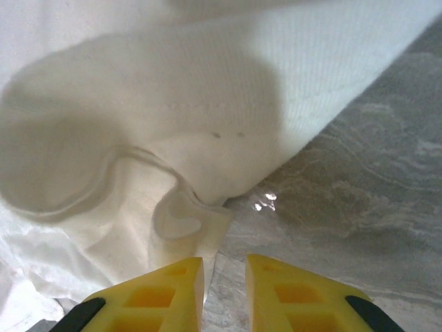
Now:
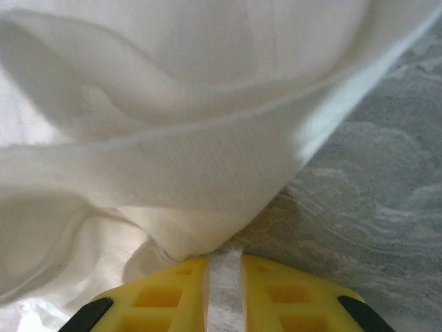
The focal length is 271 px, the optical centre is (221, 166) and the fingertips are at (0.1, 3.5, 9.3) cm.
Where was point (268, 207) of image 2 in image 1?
[307, 148]
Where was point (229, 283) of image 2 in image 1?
[250, 232]
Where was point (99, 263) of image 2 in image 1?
[121, 211]
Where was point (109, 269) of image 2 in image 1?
[130, 217]
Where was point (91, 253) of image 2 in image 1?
[118, 196]
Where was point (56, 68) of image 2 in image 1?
out of view
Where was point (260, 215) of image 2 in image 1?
[295, 157]
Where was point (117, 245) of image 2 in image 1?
[142, 191]
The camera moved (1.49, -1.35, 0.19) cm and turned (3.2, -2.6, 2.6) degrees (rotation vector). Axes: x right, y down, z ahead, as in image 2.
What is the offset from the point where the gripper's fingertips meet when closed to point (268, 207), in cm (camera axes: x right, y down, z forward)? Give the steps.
In image 1: (307, 148)
Lens distortion: small
With the camera's turn undone = (307, 148) rotated by (-3.2, 2.6, -2.6) degrees = (320, 159)
Parallax in x = 320 - 268 = 52 px
Pixels from centre = 320 - 221 = 99 px
Depth = (focal length · move right - pixels from centre · move ahead) / parallax = (271 · 1.49 - 99 · 0.19) / 52 = (403.79 - 18.81) / 52 = 384.98 / 52 = 7.4 cm
Right of the camera = (x - centre x) · depth / focal length = (268 - 221) · 7.4 / 271 = 1.3 cm
Down from the camera = (y - centre y) · depth / focal length = (207 - 166) · 7.4 / 271 = 1.1 cm
From the fingertips = (right, down, depth) - fingertips = (1.3, 1.1, 7.4) - (0.1, 3.5, 9.3) = (1.2, -2.4, -1.9) cm
Between the fingers? no
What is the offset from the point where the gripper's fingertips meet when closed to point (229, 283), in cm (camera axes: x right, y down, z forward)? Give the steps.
In image 1: (250, 232)
Lens distortion: small
With the camera's turn undone = (250, 232) rotated by (-3.2, 2.6, -2.6) degrees = (266, 247)
Parallax in x = 266 - 229 = 37 px
Pixels from centre = 266 - 221 = 45 px
Depth = (focal length · move right - pixels from centre · move ahead) / parallax = (271 · 1.49 - 45 · 0.19) / 37 = (403.79 - 8.55) / 37 = 395.24 / 37 = 10.7 cm
Right of the camera = (x - centre x) · depth / focal length = (229 - 221) · 10.7 / 271 = 0.3 cm
Down from the camera = (y - centre y) · depth / focal length = (283 - 166) · 10.7 / 271 = 4.6 cm
From the fingertips = (right, down, depth) - fingertips = (0.3, 4.6, 10.7) - (0.1, 3.5, 9.3) = (0.2, 1.1, 1.4) cm
Between the fingers? maybe
